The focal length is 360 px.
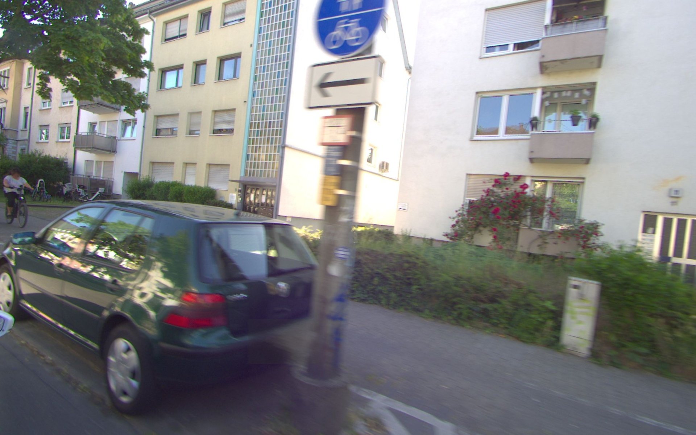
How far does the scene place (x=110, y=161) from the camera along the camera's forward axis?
24.8m

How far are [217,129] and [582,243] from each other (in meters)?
17.7

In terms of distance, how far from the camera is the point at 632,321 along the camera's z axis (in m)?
4.67

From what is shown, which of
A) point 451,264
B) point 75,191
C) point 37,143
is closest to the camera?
point 451,264

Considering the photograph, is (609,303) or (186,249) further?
(609,303)

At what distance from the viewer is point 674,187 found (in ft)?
32.2

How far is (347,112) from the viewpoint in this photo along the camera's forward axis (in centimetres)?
247

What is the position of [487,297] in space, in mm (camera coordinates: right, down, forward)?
(2291, 1131, 5957)

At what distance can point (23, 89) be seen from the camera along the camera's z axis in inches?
1330

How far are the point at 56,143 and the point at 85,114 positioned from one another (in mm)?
5128

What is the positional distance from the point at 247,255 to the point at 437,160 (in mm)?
11599

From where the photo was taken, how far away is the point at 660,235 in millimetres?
10095

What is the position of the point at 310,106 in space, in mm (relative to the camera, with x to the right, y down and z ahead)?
(-273, -799, 2467)

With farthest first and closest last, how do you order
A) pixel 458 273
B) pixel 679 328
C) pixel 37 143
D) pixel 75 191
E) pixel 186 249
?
pixel 37 143 → pixel 75 191 → pixel 458 273 → pixel 679 328 → pixel 186 249

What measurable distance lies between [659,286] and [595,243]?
6.32 meters

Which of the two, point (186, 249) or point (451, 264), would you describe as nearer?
point (186, 249)

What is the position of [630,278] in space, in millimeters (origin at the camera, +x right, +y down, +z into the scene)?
(3478, 612, 4427)

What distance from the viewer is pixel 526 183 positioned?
11816 mm

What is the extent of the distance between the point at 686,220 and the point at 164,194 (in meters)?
21.4

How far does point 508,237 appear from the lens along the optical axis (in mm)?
11837

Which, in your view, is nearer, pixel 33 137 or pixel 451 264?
pixel 451 264

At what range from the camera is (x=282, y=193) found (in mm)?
16478

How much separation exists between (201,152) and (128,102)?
26.0ft
